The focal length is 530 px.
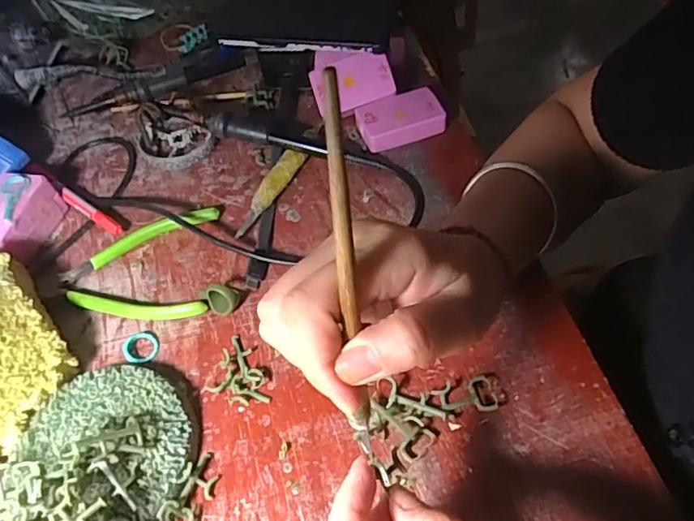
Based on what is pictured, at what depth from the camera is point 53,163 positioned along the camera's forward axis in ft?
1.633

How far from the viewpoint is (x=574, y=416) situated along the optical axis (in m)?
0.303

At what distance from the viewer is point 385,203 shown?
420mm

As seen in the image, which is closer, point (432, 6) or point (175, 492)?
point (175, 492)

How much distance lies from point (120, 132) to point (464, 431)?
413 mm

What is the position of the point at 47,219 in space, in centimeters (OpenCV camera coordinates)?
(-24.3, -3.3, 43.2)

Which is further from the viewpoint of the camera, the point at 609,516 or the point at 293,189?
the point at 293,189

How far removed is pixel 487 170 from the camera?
354mm

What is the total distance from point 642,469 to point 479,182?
7.45 inches

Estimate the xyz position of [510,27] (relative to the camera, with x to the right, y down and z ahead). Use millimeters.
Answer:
(552, -785, 1799)

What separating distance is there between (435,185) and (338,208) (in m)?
0.262

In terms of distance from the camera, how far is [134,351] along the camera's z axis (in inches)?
14.37

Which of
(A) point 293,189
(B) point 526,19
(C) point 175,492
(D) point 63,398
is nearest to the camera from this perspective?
(C) point 175,492

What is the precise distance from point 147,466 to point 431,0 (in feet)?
3.325

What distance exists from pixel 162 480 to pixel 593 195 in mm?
336

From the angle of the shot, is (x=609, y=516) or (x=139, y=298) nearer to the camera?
(x=609, y=516)

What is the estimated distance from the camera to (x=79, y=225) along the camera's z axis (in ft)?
1.467

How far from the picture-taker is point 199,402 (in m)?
0.338

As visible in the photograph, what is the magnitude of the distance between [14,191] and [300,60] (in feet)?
0.862

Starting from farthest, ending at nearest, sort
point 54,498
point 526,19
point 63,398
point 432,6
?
1. point 526,19
2. point 432,6
3. point 63,398
4. point 54,498

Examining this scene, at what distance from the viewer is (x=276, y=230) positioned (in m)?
0.412

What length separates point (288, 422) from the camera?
32.2cm

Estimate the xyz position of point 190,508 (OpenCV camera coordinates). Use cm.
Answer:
(-8.8, 13.9, 29.8)
